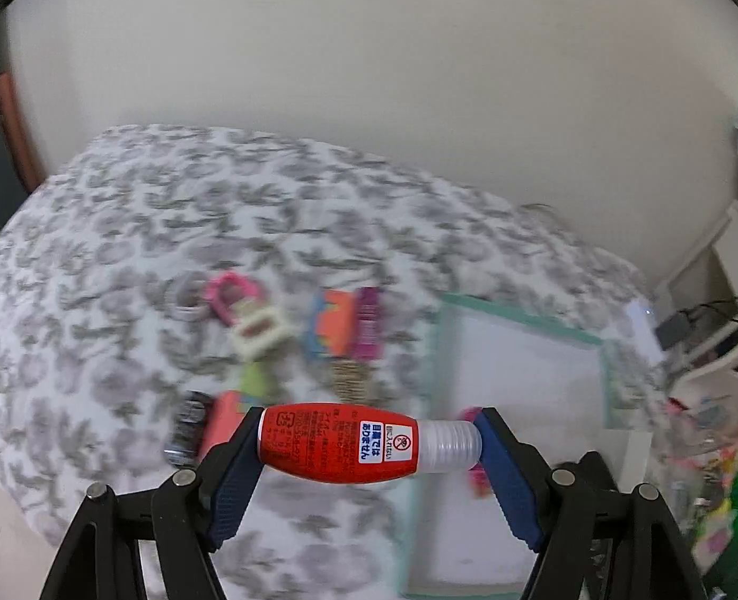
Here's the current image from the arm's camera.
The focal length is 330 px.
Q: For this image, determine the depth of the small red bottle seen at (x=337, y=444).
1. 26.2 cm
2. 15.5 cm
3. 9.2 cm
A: 3
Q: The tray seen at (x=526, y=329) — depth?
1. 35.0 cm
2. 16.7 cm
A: 1
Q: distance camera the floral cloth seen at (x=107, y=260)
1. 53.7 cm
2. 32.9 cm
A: 2
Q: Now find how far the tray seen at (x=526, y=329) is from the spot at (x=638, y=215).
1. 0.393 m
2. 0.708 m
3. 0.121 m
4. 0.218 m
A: 1
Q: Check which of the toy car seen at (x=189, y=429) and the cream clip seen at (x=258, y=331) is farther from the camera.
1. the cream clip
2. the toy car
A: 1
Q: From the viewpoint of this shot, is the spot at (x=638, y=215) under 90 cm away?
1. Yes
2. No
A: 1
